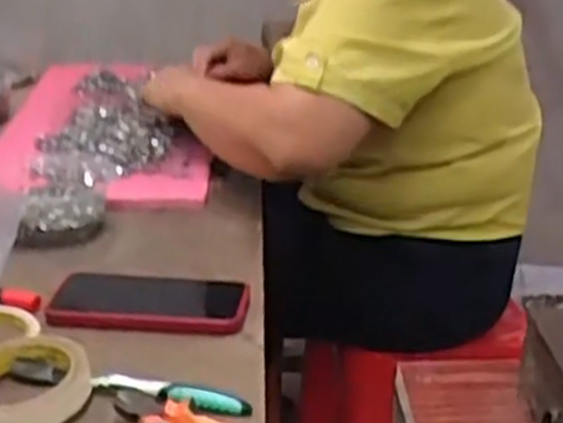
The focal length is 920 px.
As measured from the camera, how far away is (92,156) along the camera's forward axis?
3.569 feet

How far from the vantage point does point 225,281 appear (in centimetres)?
85.2

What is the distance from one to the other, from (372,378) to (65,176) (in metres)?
0.808

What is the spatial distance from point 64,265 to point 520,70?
2.109ft

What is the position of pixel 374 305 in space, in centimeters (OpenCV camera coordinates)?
(13.2, 13.3, 128.9)

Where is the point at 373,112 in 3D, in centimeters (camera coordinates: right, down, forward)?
(10.4, -11.1, 103.7)

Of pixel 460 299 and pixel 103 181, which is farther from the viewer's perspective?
pixel 460 299

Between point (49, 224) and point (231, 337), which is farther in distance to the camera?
point (49, 224)

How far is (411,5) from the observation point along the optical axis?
1094mm

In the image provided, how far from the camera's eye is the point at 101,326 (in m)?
0.769

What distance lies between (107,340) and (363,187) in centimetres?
47.7

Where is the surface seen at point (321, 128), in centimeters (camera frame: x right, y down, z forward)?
(4.5, -9.3, 104.0)

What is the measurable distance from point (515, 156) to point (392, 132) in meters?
0.193

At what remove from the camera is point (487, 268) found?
4.148ft

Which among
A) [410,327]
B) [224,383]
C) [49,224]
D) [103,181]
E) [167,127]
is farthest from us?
[410,327]

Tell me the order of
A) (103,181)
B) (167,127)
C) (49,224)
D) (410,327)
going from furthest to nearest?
(410,327)
(167,127)
(103,181)
(49,224)

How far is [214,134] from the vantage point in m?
1.065

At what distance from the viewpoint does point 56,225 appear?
923 millimetres

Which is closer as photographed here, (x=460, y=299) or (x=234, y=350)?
(x=234, y=350)

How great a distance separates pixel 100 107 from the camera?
1.294 meters

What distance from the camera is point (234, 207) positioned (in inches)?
39.93

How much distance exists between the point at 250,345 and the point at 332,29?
0.409m

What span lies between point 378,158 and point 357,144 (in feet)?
0.144
